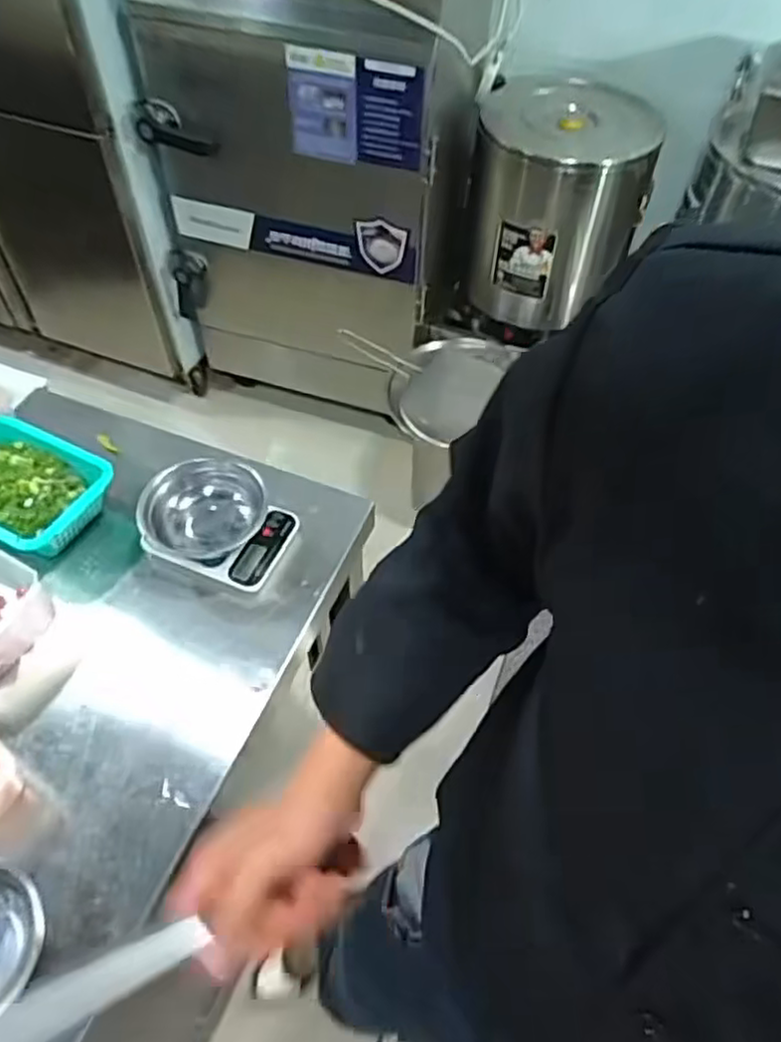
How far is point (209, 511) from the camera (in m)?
0.865
